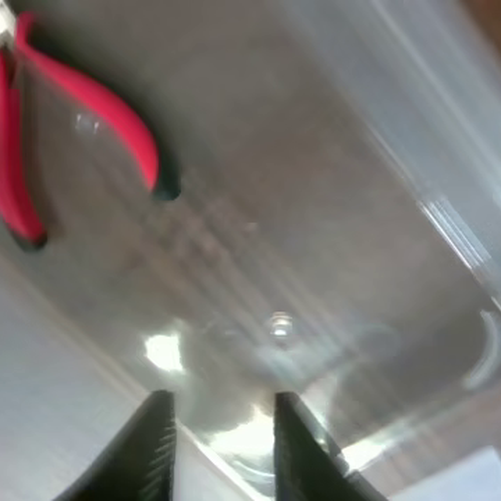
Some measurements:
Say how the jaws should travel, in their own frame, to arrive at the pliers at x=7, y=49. Left by 8.5 centimetres, up by 6.9 centimetres and forward by 12.0 centimetres.
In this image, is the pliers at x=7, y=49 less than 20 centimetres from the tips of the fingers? Yes.
